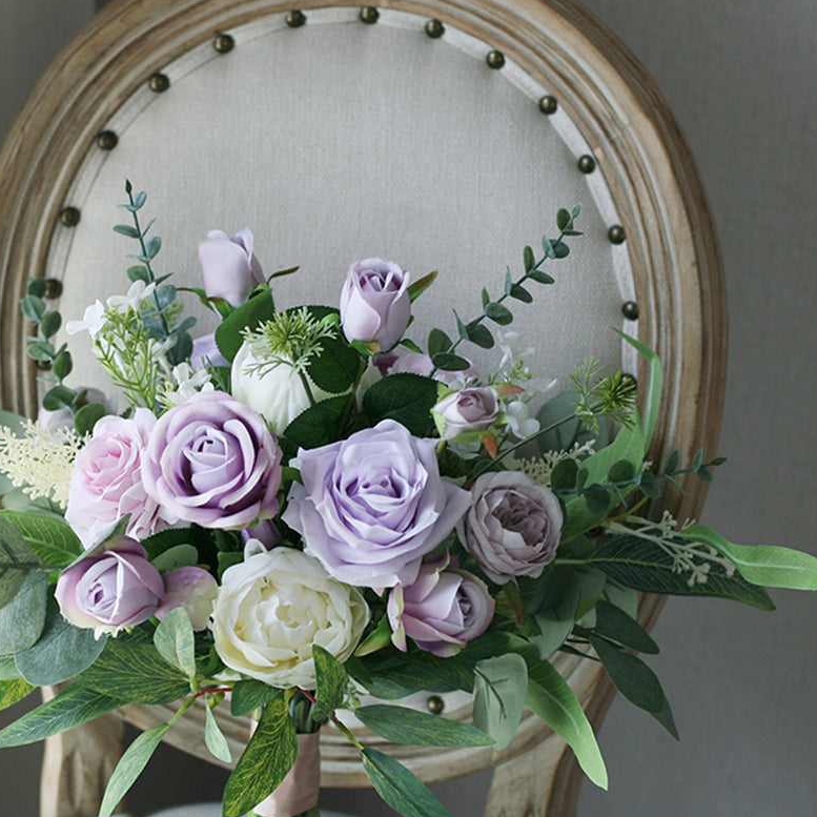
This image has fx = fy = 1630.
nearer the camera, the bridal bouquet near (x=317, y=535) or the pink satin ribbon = bridal bouquet
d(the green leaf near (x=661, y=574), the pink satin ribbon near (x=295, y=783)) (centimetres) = 23.3
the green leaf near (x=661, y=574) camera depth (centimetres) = 86.6
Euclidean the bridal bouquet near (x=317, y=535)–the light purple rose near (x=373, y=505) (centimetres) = 3.7
